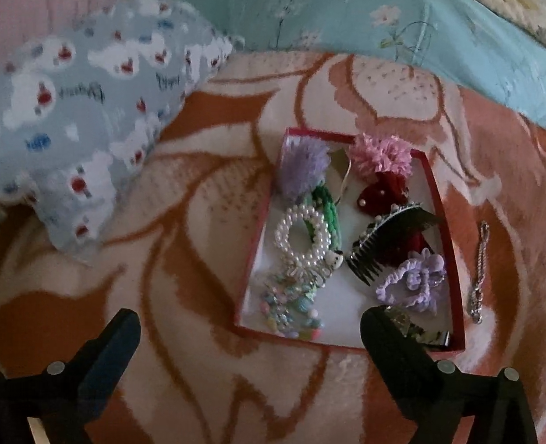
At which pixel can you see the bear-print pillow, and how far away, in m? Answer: 79,117, 0.235 m
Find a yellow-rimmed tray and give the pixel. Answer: I can't answer that: there isn't a yellow-rimmed tray in the photo.
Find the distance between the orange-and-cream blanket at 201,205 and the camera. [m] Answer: Roughly 0.311 m from the viewpoint.
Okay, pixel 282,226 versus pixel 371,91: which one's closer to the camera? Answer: I'd say pixel 282,226.
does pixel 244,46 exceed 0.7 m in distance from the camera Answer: no
